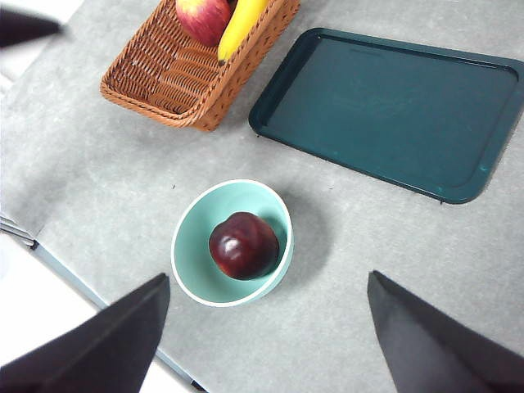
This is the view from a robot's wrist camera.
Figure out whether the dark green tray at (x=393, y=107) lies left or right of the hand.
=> Right
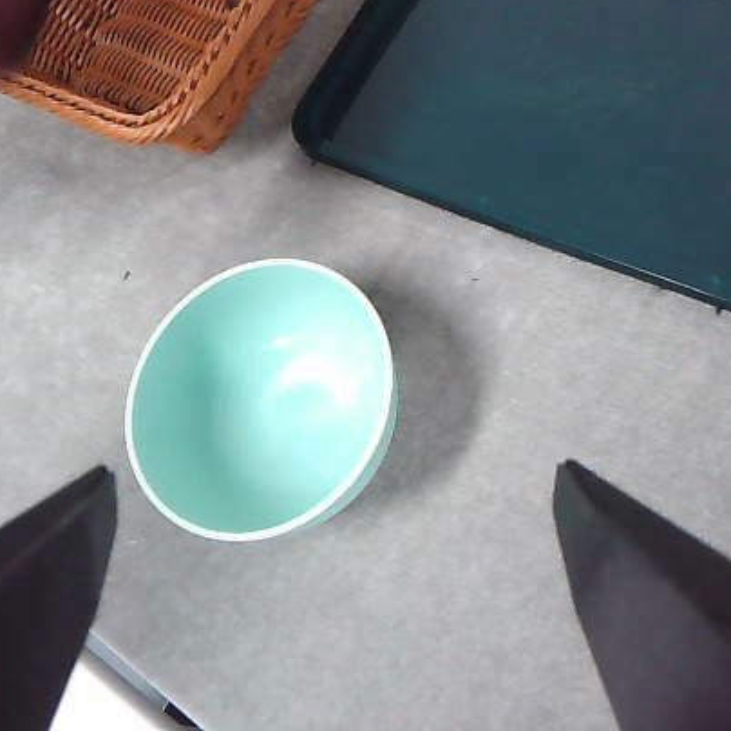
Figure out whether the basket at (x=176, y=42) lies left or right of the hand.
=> Left
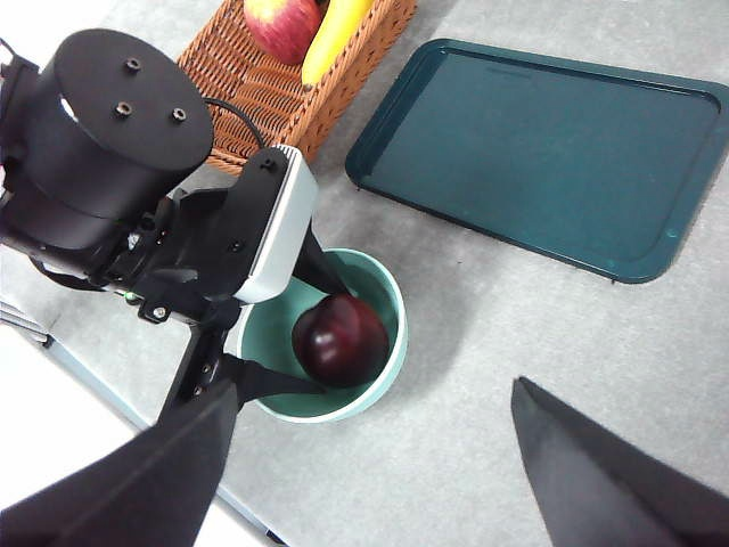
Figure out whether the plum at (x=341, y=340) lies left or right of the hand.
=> Left
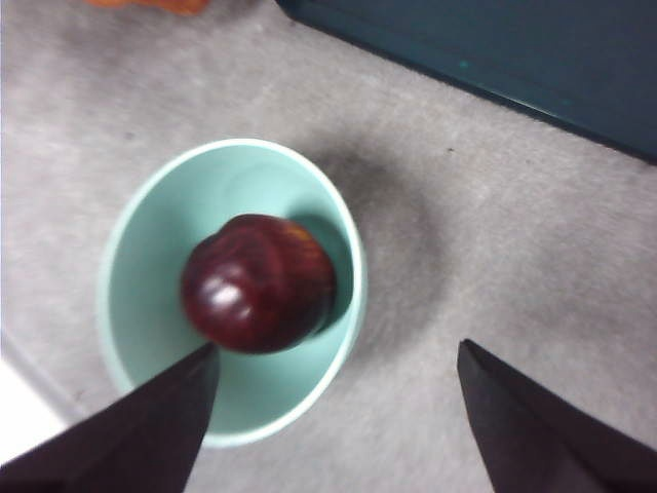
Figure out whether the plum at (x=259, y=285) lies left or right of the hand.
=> Left
